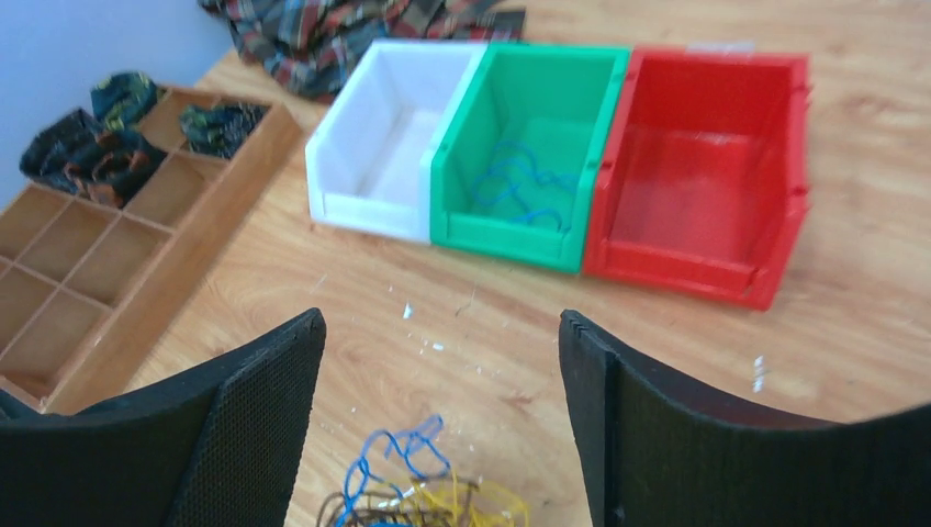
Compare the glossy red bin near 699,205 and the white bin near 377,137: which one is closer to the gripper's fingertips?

The glossy red bin

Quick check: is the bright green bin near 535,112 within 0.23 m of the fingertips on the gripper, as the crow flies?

No

